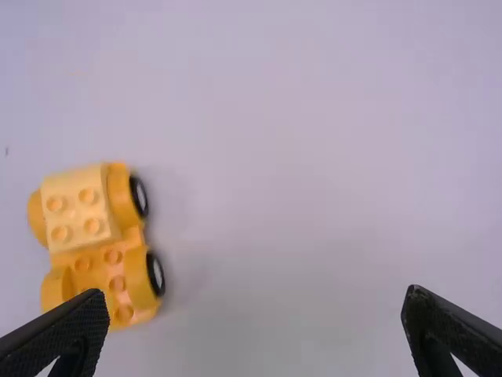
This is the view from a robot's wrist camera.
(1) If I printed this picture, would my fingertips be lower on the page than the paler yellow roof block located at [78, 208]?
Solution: Yes.
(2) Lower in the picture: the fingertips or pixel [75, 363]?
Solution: In the picture, pixel [75, 363] appears lower than the fingertips.
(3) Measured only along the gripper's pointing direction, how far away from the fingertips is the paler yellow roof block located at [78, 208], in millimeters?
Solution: Around 70 mm to go.
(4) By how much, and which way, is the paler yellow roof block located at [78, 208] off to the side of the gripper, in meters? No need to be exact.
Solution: Looks like 0.09 m to the left.
